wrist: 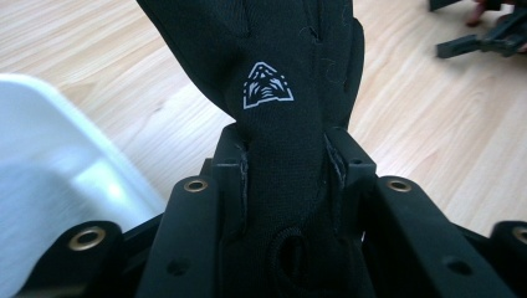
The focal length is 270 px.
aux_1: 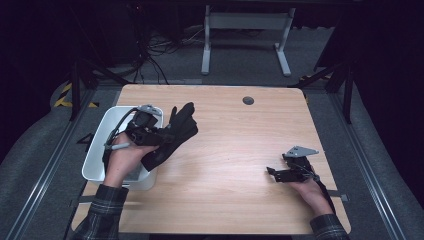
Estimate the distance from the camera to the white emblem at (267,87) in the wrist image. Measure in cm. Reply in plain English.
In camera coordinates, the white emblem at (267,87) in the wrist image has a depth of 10.0 cm.

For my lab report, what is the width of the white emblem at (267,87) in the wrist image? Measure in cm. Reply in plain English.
To grasp the white emblem at (267,87) in the wrist image, the gripper must open about 1.6 cm.

